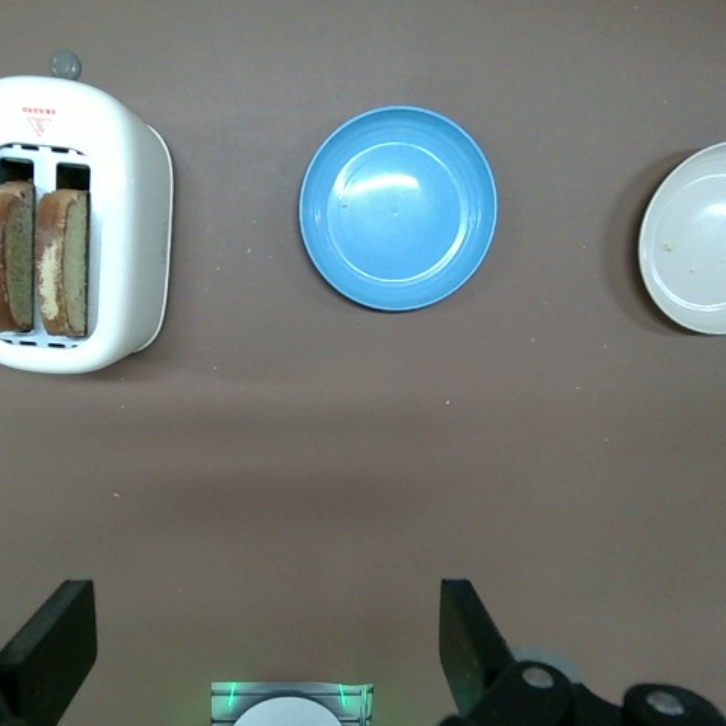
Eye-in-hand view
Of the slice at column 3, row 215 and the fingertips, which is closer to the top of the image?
the slice at column 3, row 215
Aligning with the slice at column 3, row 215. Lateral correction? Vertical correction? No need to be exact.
19 cm to the left, then 14 cm up
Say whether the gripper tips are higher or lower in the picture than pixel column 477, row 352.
lower
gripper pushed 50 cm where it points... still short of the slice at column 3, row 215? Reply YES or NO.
NO
